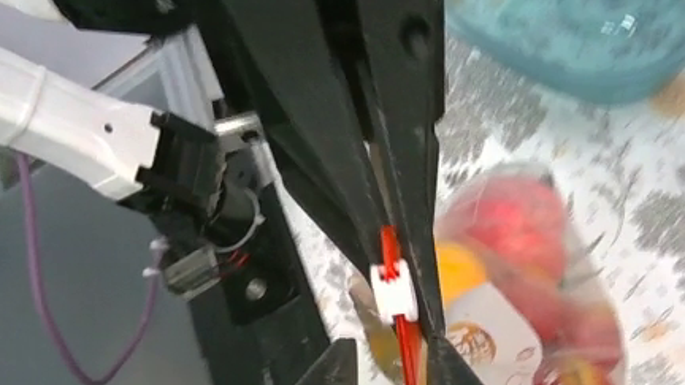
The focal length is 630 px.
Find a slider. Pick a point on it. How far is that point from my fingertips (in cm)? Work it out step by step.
Where the fingertips would meet: at (391, 350), depth ~ 14.9 cm
Slider: at (390, 292), depth ~ 16.0 cm
Ahead = object depth - fingertip depth = 16.0 - 14.9 = 1.1 cm
Right of the fingertips ~ 0.0 cm
Down from the fingertips ~ -1.3 cm
Straight-line distance = sqrt(ahead**2 + right**2 + down**2) = sqrt(1.1**2 + 0.0**2 + (-1.3)**2) = 1.7 cm
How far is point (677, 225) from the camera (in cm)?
45.0
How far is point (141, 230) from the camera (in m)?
0.660
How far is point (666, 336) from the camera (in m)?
0.429
